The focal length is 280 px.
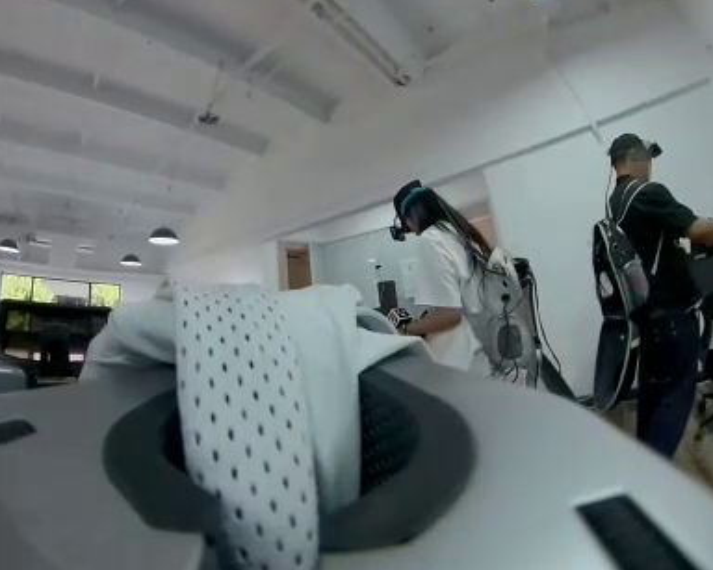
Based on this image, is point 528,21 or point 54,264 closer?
point 528,21

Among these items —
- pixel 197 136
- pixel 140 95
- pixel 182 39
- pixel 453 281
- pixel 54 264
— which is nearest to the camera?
pixel 453 281

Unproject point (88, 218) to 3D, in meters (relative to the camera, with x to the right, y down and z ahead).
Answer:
(-6.051, -1.161, 4.459)

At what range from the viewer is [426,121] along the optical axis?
2.749 meters

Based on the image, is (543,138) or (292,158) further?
(292,158)

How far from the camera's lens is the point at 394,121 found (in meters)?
2.935

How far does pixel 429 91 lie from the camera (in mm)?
2651

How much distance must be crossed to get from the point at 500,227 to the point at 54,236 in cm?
821.9

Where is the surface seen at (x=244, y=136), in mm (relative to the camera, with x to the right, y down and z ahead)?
(-1744, -2321, 3743)

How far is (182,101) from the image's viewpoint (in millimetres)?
2712

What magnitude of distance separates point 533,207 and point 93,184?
699.0cm

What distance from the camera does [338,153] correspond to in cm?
339.5

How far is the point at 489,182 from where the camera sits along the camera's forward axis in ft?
8.582

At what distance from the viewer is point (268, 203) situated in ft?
13.702

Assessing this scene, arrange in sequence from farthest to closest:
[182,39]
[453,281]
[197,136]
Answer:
[197,136]
[182,39]
[453,281]

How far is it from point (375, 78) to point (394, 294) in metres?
2.591

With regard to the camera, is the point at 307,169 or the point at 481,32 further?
the point at 307,169

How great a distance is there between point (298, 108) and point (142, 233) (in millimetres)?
5698

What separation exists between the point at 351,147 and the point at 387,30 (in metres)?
1.507

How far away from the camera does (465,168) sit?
103.84 inches

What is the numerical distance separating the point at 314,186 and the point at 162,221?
14.508 ft

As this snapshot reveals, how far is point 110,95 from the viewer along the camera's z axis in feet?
6.976

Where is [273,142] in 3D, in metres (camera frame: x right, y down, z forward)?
(-1.303, -2.306, 3.995)
